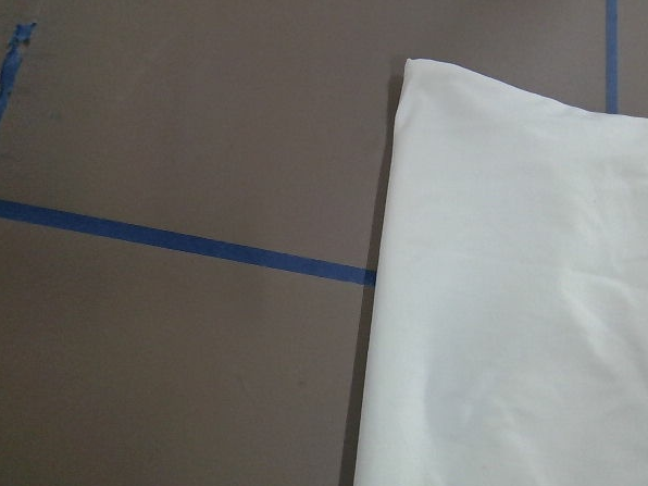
Of the spot at pixel (x=327, y=90) and the spot at pixel (x=65, y=390), the more remote from the camera is the spot at pixel (x=327, y=90).
The camera sees the spot at pixel (x=607, y=343) at a depth of 323mm.
The Euclidean distance from the spot at pixel (x=607, y=343) to the spot at pixel (x=335, y=427) measures 184mm.
Seen from the camera, the spot at pixel (x=121, y=139) lies at a depth of 300mm.
Measured from the camera, the spot at pixel (x=556, y=419) is 302mm away.
